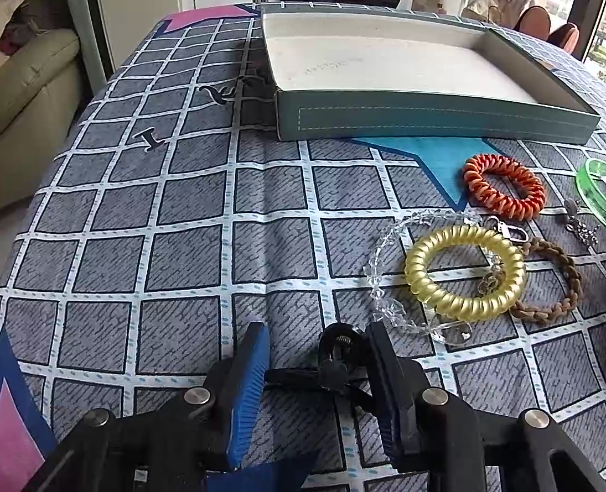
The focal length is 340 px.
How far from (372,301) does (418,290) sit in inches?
0.77

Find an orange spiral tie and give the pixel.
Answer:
[504,187]

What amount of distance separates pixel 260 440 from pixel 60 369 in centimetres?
9.4

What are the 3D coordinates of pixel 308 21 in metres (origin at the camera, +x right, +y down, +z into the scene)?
(0.004, -0.242, 0.311)

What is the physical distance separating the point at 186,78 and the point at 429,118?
0.21 m

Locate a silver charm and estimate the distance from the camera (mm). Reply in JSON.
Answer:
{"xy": [581, 225], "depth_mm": 161}

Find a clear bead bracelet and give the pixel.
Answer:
(386, 254)

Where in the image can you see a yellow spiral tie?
[466,273]

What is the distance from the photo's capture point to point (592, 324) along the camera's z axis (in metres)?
0.13

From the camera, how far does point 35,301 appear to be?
0.437 ft

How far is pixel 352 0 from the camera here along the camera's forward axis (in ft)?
3.43

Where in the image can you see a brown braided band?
[552,286]

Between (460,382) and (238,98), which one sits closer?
(460,382)

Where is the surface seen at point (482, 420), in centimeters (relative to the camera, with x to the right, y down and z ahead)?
(4.2, 4.2, 6.6)

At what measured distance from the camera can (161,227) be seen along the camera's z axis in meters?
0.16

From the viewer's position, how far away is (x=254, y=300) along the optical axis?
138 mm

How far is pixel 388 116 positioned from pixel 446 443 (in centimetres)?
18.4

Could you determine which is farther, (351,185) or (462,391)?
(351,185)

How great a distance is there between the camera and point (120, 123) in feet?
0.74

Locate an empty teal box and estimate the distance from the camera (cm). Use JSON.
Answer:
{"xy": [424, 123], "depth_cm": 20.1}

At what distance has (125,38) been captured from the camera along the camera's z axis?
2.687ft

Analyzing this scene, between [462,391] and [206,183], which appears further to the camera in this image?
[206,183]

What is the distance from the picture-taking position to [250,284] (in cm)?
14.3
